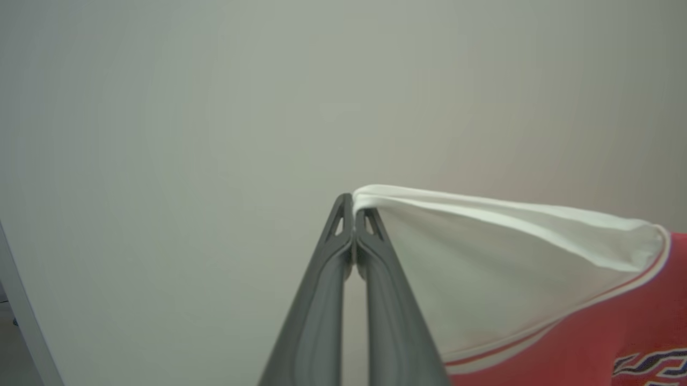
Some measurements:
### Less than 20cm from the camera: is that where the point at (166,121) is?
No

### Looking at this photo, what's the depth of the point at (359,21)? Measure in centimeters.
The camera is 34.3cm from the point at (359,21).

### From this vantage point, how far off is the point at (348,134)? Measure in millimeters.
It's roughly 395mm from the lens.

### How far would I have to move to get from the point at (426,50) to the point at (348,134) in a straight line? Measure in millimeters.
Looks like 173mm.

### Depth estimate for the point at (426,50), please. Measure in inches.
Roughly 15.5in.

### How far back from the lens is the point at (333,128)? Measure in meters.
Depth: 0.390m.

